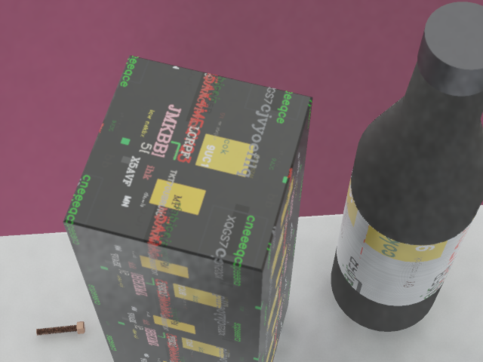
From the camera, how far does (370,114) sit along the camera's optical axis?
5.220ft

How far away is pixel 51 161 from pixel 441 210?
1.20 m

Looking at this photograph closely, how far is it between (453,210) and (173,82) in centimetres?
13.6

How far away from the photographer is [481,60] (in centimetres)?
34.7

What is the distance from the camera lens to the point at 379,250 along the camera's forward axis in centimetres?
45.8

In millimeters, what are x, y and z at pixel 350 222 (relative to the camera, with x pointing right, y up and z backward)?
(52, -20, -468)

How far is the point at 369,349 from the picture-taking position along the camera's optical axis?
0.54 metres

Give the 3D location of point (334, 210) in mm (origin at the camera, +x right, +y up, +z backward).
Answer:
(143, -46, -1509)

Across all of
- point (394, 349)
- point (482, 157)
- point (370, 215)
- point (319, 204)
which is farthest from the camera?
point (319, 204)

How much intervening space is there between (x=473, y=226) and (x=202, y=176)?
0.27 metres

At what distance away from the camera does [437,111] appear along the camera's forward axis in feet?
1.22

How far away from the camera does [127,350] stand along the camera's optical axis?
45.1cm

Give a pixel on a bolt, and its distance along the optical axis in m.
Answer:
(62, 329), 0.538 m

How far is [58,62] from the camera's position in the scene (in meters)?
1.64

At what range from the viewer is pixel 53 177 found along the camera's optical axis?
5.038 ft

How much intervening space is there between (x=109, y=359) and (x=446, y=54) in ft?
0.90

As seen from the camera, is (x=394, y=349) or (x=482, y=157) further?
(x=394, y=349)

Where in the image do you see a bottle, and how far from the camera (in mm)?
[416, 181], 407 mm

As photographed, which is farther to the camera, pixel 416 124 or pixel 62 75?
pixel 62 75
